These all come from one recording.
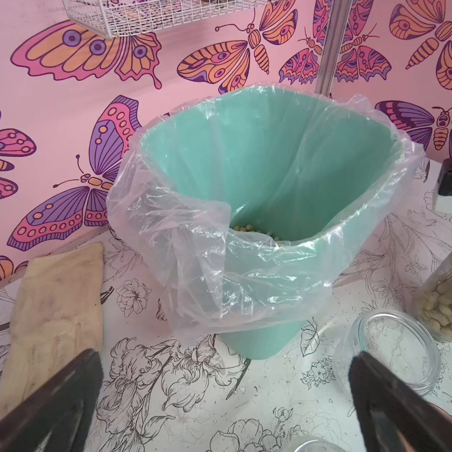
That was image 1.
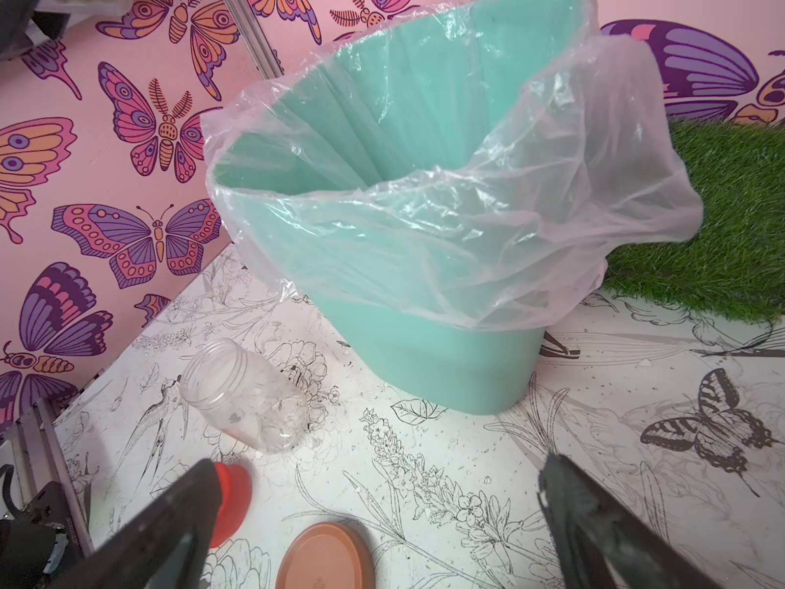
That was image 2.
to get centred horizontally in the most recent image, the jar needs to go right.
